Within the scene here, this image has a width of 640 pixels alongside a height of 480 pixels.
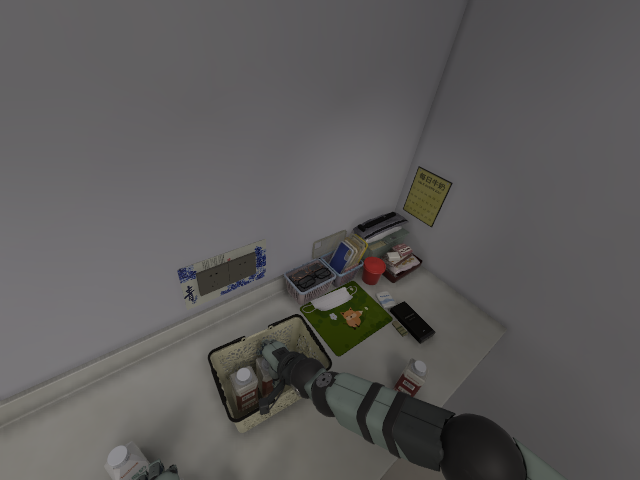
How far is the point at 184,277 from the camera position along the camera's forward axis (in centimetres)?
73.9

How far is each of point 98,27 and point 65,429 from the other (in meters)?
0.807

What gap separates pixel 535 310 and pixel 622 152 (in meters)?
0.515

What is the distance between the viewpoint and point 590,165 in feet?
2.411

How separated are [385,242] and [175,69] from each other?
896mm

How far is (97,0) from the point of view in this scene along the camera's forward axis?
1.261 ft

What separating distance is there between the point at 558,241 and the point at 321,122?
76.6cm

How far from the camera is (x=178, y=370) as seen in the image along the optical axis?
775 mm

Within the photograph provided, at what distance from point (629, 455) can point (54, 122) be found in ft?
5.349

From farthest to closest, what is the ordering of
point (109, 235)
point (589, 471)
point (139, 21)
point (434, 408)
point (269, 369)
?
point (589, 471)
point (269, 369)
point (109, 235)
point (139, 21)
point (434, 408)

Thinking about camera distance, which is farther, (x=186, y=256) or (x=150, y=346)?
(x=150, y=346)

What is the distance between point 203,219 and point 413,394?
70.7 centimetres

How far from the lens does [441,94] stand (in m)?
0.965

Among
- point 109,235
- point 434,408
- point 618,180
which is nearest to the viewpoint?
point 434,408

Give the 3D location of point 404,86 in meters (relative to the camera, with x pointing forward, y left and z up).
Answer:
(0.861, -0.254, 0.461)

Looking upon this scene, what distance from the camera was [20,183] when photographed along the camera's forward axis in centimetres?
43.9

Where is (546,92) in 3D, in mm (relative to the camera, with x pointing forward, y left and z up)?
(757, -598, 389)

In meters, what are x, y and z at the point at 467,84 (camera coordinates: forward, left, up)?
(0.895, -0.461, 0.486)

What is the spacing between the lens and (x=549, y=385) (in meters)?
0.989

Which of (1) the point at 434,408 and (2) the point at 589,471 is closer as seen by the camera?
(1) the point at 434,408

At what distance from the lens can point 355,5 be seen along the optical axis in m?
0.618

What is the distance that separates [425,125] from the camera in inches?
41.02
